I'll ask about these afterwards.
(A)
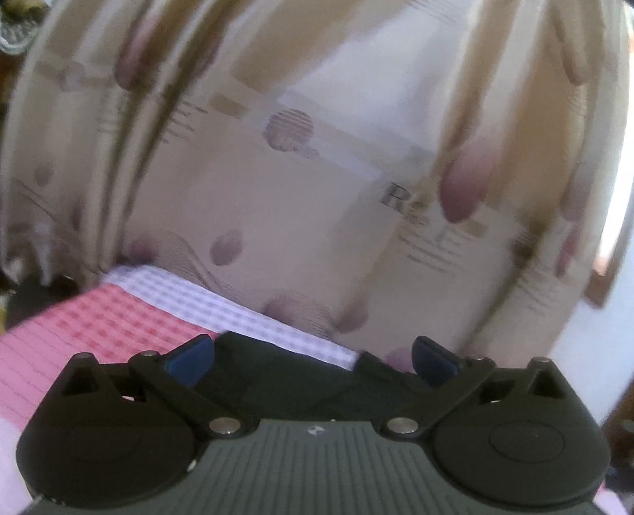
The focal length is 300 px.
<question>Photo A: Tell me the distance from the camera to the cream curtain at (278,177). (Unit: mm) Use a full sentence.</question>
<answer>As far as I can tell, the cream curtain at (278,177) is 464 mm from the camera.</answer>
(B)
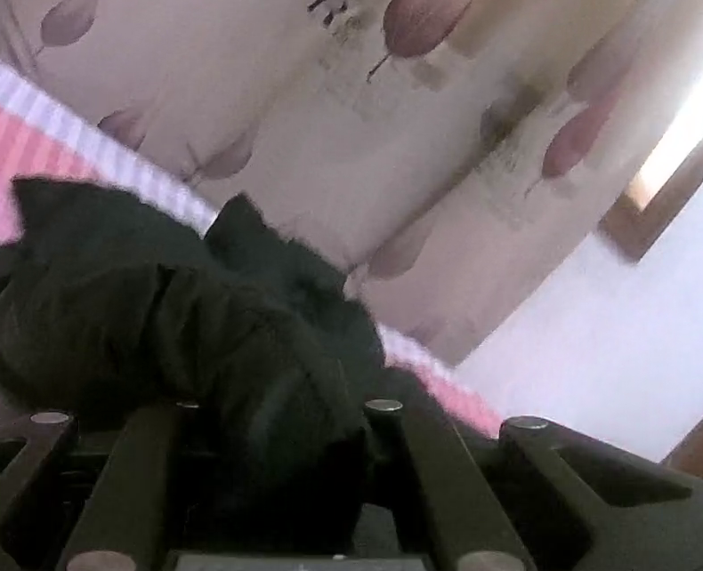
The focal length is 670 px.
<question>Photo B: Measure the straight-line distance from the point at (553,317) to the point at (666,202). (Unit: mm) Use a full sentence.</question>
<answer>From the point at (553,317) to the point at (666,202) it is 250 mm.</answer>
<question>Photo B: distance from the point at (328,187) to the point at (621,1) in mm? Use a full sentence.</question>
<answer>The segment joining the point at (328,187) and the point at (621,1) has a length of 438 mm.</answer>
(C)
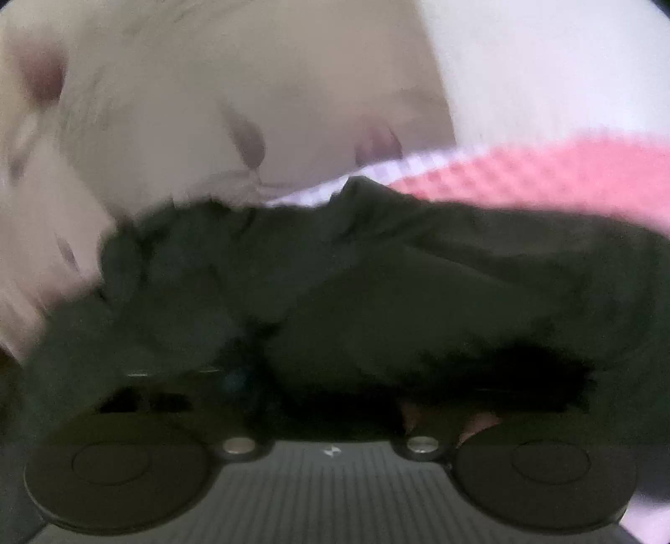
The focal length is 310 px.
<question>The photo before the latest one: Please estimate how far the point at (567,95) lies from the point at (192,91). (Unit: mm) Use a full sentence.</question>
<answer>The point at (567,95) and the point at (192,91) are 444 mm apart.</answer>
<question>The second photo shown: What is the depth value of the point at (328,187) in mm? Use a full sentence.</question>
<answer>As far as I can tell, the point at (328,187) is 801 mm from the camera.</answer>
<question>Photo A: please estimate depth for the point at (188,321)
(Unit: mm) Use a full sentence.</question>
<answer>As far as I can tell, the point at (188,321) is 430 mm from the camera.</answer>
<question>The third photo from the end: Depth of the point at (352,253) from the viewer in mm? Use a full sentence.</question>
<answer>The depth of the point at (352,253) is 485 mm.</answer>
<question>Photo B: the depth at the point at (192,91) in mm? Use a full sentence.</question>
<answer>The depth of the point at (192,91) is 730 mm.</answer>
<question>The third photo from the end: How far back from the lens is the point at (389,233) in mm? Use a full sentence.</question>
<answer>In camera coordinates, the point at (389,233) has a depth of 472 mm.</answer>
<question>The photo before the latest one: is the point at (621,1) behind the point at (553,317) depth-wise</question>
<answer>No.</answer>
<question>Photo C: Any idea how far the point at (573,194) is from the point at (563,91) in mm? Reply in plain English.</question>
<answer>Straight-line distance, the point at (573,194) to the point at (563,91): 188 mm.</answer>
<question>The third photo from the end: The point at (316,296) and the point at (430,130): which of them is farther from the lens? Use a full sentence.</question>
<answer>Comparing the point at (316,296) with the point at (430,130), the object at greater depth is the point at (316,296).</answer>
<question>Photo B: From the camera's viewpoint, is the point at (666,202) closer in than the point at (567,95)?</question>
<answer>No.</answer>
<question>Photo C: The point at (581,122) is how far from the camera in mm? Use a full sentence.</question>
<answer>The scene depth at the point at (581,122) is 239 mm.</answer>
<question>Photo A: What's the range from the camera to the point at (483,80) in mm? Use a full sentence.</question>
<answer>Along the camera's viewing axis, the point at (483,80) is 350 mm out.</answer>
